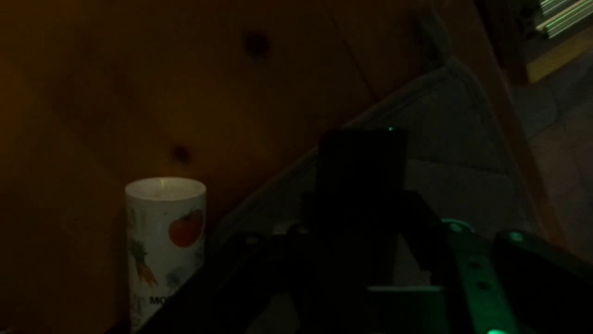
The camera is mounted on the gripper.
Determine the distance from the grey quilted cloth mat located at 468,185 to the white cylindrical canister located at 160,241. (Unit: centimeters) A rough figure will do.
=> The distance is about 19 centimeters.
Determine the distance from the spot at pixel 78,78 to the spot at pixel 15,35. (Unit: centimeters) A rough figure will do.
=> The distance is about 3 centimeters.
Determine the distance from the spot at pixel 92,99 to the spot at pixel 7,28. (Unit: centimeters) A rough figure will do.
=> The distance is about 5 centimeters.
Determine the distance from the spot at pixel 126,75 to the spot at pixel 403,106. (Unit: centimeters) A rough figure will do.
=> The distance is about 16 centimeters.
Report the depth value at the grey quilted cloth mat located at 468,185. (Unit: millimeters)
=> 229 millimeters or so.
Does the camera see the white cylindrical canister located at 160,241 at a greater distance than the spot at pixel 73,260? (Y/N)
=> N.
